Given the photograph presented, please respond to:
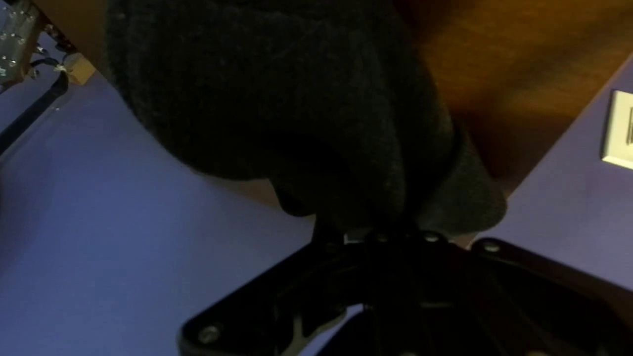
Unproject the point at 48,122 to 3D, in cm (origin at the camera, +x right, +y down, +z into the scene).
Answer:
(-44.6, -9.3, 59.8)

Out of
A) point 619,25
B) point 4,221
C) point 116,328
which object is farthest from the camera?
point 4,221

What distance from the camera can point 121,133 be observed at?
1.879 feet

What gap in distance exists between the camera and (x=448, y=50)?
0.143 metres

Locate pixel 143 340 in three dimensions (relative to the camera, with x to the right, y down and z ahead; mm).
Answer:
(-209, 193, 433)

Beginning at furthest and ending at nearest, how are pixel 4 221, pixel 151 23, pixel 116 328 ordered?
pixel 4 221 → pixel 116 328 → pixel 151 23

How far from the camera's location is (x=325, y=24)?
0.099 metres

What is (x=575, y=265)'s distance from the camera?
1.363ft

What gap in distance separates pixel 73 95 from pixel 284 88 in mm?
670

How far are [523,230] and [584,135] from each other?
6.63 inches

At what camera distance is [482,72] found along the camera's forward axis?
146mm

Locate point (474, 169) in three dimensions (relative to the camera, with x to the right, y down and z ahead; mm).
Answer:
(67, -4, 158)

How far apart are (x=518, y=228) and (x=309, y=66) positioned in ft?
1.398

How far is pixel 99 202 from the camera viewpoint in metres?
0.522

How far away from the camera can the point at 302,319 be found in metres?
0.112

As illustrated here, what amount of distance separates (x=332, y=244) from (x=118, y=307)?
445 millimetres

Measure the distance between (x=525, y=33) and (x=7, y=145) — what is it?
719 mm

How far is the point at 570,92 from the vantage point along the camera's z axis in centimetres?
13.9

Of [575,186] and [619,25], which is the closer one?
[619,25]

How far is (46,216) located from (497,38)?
609 millimetres

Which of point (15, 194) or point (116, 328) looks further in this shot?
point (15, 194)

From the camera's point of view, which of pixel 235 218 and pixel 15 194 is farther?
pixel 15 194

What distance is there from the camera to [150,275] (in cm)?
46.7
